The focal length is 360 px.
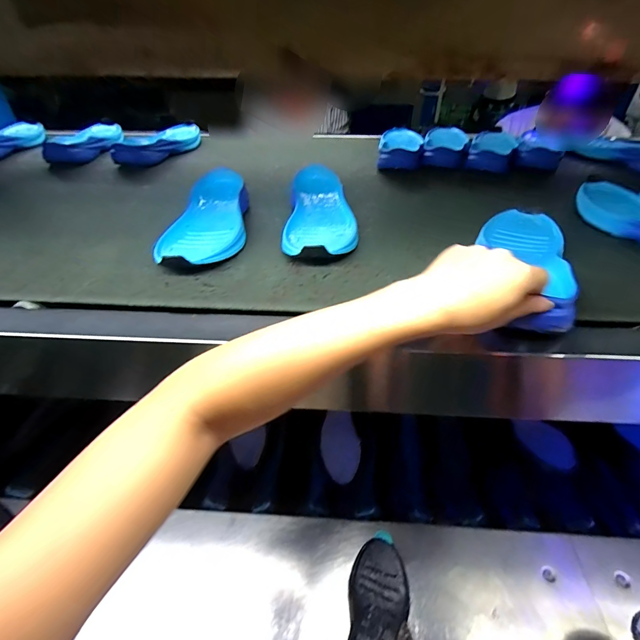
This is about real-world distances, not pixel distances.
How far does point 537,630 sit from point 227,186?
31.56 inches

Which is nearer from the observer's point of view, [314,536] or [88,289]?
[88,289]

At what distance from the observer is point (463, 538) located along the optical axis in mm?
596

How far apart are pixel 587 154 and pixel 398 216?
513 millimetres

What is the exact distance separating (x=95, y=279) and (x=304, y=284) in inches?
10.04

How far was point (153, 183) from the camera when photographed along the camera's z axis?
0.752 meters

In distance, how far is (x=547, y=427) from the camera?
675 mm

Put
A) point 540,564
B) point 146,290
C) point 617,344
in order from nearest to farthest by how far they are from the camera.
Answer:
point 617,344, point 146,290, point 540,564

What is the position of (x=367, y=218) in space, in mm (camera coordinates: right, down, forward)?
(75, -159, 562)

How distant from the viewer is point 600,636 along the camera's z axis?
1.624 feet

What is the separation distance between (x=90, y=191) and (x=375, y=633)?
2.792 feet

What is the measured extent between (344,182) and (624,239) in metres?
0.430

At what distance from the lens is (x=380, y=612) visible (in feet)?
1.643

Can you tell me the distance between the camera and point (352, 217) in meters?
0.511

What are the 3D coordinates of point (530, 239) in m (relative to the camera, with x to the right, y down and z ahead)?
(0.272, -0.104, 0.463)

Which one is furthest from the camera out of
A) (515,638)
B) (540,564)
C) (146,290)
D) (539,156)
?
(539,156)

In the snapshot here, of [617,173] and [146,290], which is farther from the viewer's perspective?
[617,173]

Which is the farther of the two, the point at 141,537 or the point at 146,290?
the point at 146,290

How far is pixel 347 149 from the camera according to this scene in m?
0.834

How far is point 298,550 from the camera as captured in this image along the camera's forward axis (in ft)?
1.888

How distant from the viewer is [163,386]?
262mm

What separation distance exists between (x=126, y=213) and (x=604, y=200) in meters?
0.804

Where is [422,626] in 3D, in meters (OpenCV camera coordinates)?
(0.145, 0.432, 0.506)
